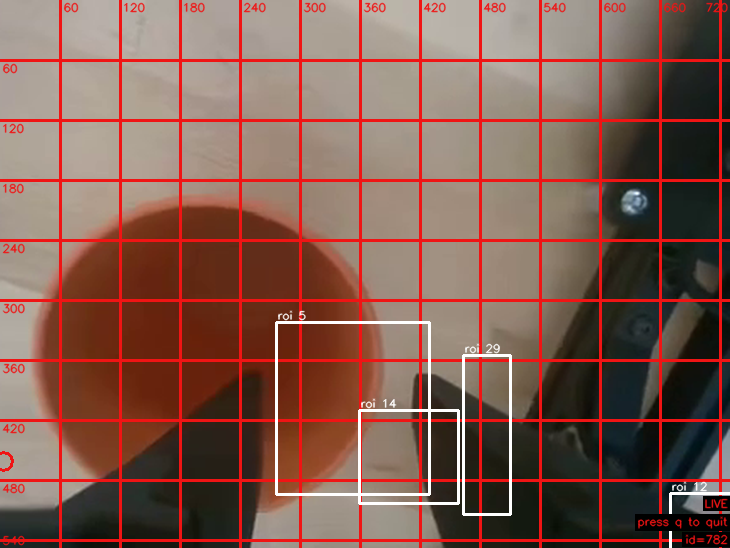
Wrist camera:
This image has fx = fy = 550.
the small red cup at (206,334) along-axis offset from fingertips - 87 mm.
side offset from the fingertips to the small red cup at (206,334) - Left 43 mm.
